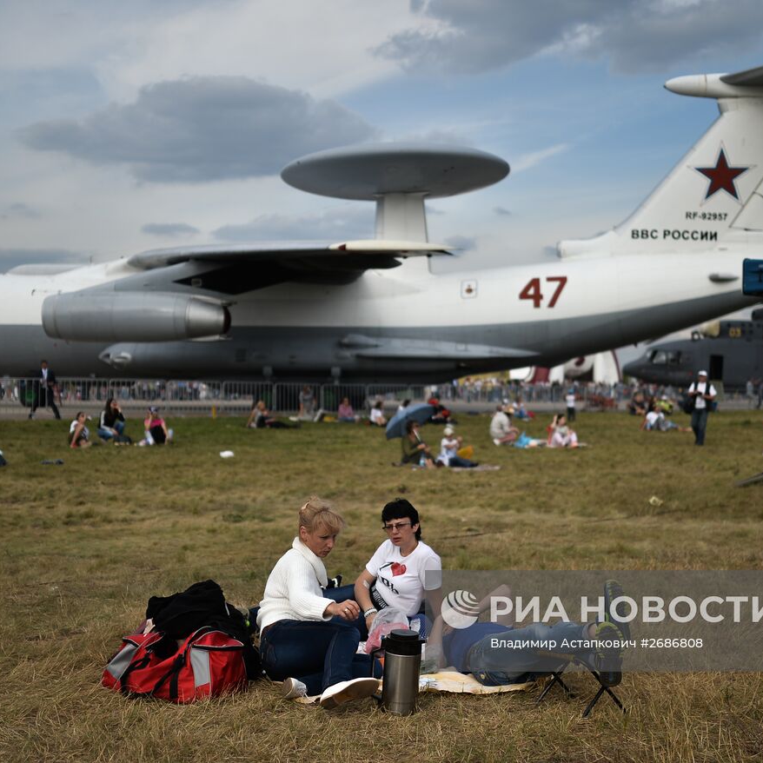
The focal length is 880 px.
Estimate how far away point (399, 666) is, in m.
3.867
